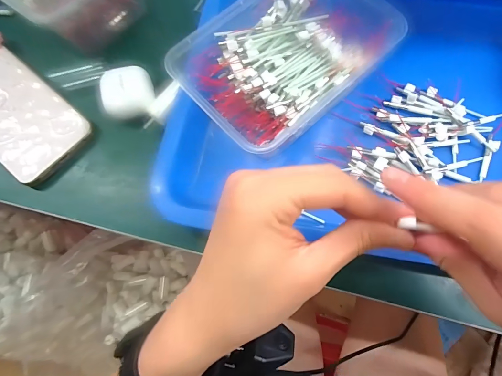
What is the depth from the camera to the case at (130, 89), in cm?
29.1
